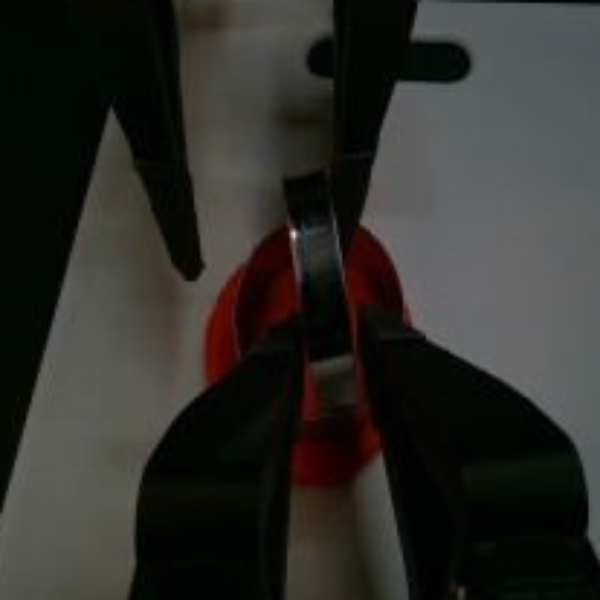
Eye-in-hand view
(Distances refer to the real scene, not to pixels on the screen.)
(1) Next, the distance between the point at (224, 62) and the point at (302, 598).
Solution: 19.9 centimeters.
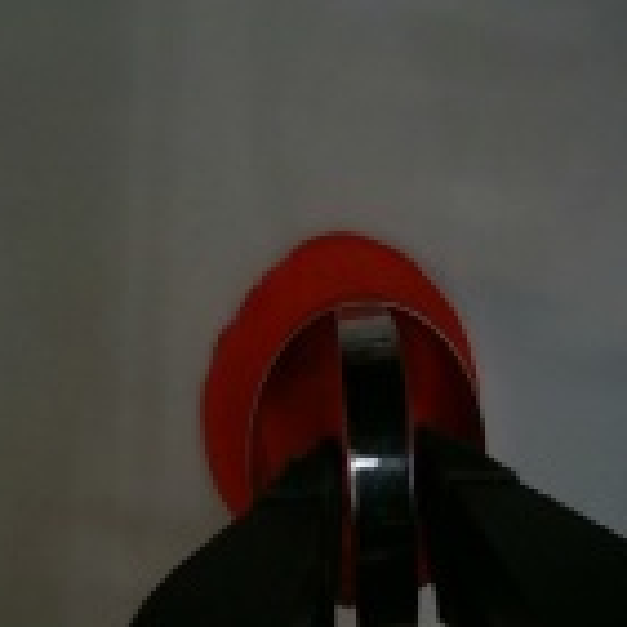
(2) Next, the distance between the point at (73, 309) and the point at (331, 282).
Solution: 8.2 centimeters.
